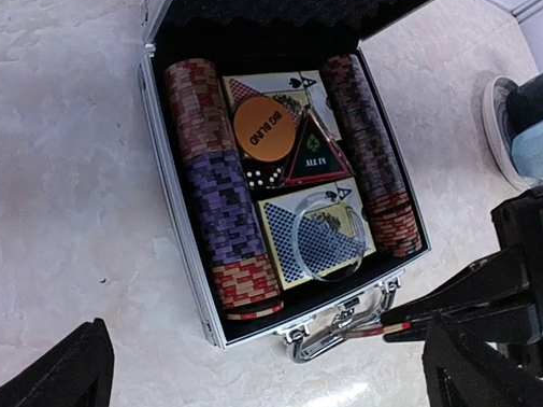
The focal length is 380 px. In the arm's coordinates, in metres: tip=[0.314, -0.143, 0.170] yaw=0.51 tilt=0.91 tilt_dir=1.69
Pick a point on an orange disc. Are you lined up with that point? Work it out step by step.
Orange disc: pixel (263, 124)
Going straight down, the gripper lands at: (160, 314)
Gap right in the picture ~ 0.063 m
Gap up in the picture ~ 0.132 m
Picture right, in the arm's axes = (cos(yaw), sin(yaw)) = (cos(0.51), sin(0.51)) = (0.873, 0.488)
Picture up, in the arm's axes = (-sin(yaw), cos(yaw)) = (-0.488, 0.873)
Move = gap right * picture right + gap up * picture up = 0.063 * (0.873, 0.488) + 0.132 * (-0.488, 0.873) = (-0.009, 0.146) m
New position = tip + move = (0.314, -0.143) + (-0.009, 0.146) = (0.305, 0.003) m
Distance to move = sqrt((-0.009)**2 + 0.146**2) = 0.146 m
Lined up (within 0.02 m)? 0.146 >= 0.02, so no
